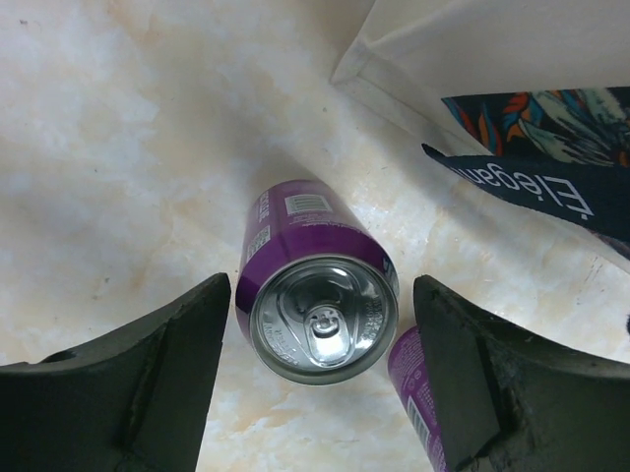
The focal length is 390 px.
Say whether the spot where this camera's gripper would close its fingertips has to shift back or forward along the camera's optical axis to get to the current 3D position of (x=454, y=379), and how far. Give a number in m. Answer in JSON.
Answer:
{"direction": "back", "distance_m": 0.045}

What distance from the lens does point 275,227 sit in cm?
14.9

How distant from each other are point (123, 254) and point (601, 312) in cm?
35.1

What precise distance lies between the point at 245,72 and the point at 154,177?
8.0 centimetres

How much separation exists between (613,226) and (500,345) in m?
0.080

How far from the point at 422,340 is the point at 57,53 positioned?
228 millimetres

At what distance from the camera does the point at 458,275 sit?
27.1cm

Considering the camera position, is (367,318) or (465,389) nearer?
(465,389)

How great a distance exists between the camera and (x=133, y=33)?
0.661 feet

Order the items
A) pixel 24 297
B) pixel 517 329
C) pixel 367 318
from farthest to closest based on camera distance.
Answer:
pixel 24 297, pixel 367 318, pixel 517 329

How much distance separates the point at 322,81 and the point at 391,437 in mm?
271

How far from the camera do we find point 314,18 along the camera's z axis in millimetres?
211

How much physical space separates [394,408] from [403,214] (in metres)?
0.155

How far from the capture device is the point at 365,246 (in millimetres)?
136

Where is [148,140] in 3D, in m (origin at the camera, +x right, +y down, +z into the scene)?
(-0.098, -0.055, 0.218)

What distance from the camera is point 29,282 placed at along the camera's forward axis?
9.14 inches

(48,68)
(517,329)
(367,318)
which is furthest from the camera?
(48,68)

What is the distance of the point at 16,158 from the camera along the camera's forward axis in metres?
0.211

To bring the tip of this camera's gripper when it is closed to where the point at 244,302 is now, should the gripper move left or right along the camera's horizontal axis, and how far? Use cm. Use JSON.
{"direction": "left", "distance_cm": 2.7}

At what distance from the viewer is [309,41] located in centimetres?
21.4

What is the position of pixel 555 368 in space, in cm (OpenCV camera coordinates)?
(3.9, 2.2, 6.3)

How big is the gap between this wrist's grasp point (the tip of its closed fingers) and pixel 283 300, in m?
0.023

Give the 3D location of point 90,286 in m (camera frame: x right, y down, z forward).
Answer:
(-0.144, 0.031, 0.238)

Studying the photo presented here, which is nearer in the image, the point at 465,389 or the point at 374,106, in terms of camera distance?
the point at 465,389

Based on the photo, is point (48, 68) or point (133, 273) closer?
point (48, 68)

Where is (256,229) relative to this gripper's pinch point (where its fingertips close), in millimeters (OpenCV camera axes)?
(-28, -22, 16)

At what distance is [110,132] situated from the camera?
21.4cm
